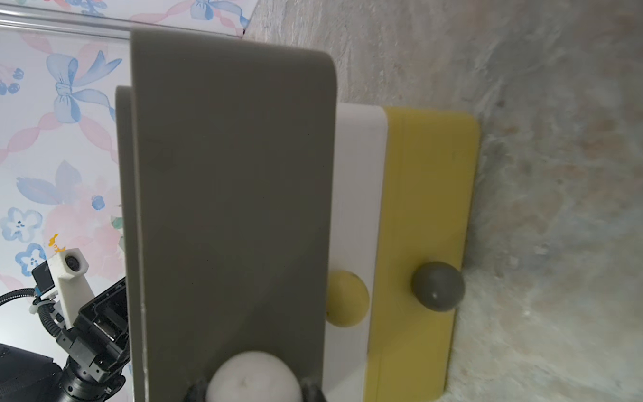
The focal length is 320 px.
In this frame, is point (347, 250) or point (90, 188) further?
point (90, 188)

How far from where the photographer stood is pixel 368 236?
0.626 feet

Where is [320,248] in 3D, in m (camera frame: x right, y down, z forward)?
(-0.001, 0.015, 0.106)

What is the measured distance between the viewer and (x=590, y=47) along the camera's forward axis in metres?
0.184

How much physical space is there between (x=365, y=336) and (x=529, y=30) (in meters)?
0.188

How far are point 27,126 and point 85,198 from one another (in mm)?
178

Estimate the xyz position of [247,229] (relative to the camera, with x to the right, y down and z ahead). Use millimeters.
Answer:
(-23, 8, 94)

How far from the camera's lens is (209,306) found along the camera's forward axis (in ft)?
0.300

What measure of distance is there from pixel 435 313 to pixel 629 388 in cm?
8.7

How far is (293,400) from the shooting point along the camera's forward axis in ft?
0.265

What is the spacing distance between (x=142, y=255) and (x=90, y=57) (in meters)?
0.795

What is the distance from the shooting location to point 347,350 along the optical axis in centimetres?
19.4

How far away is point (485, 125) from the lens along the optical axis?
0.229m

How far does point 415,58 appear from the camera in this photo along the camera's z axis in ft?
0.925

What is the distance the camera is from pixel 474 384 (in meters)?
0.233

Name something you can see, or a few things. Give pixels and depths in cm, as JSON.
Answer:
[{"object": "yellow knob", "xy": [346, 298], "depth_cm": 16.9}, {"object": "grey knob", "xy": [438, 287], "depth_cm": 20.2}]

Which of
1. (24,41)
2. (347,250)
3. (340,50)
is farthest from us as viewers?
(24,41)

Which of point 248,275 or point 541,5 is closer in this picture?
point 248,275
